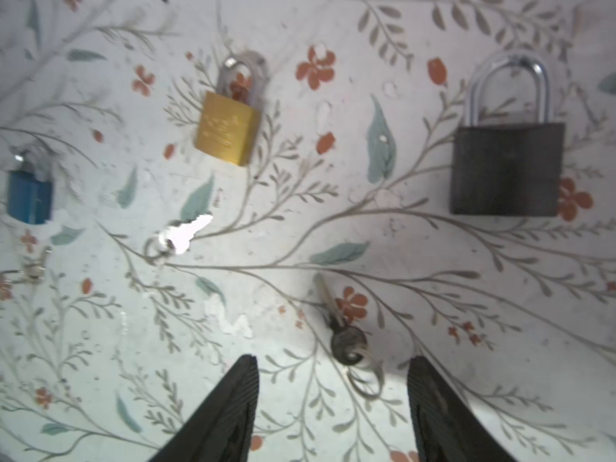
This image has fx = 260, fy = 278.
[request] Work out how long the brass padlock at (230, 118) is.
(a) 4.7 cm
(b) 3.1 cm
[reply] (a)
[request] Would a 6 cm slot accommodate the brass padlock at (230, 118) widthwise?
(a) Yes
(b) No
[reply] (a)
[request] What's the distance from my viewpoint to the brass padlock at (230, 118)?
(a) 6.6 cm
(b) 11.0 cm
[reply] (b)
